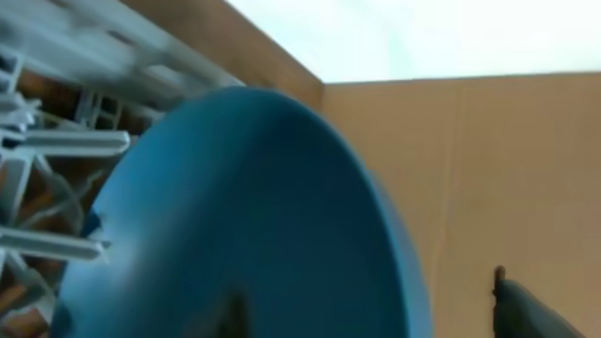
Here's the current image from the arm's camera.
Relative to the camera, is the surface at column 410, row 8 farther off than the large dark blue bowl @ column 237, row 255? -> yes
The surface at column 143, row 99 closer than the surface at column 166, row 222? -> no
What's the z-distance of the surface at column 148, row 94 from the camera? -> about 318 mm
